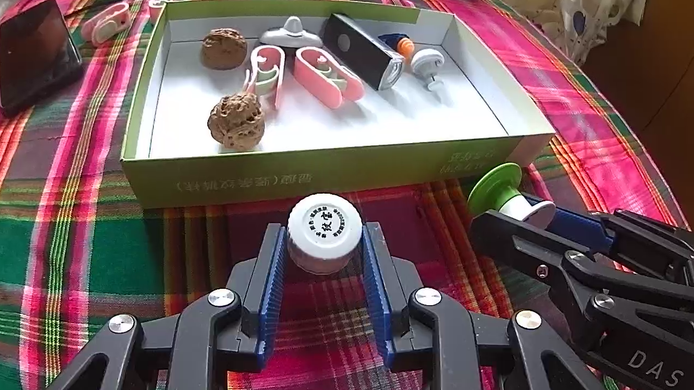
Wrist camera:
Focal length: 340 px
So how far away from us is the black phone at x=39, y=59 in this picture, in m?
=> Estimated at 0.185 m.
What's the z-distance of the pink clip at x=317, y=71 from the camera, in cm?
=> Looks like 20.3 cm.
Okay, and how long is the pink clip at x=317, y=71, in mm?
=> Somewhere around 48 mm.
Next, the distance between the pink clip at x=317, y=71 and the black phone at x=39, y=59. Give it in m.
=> I'd say 0.219 m.
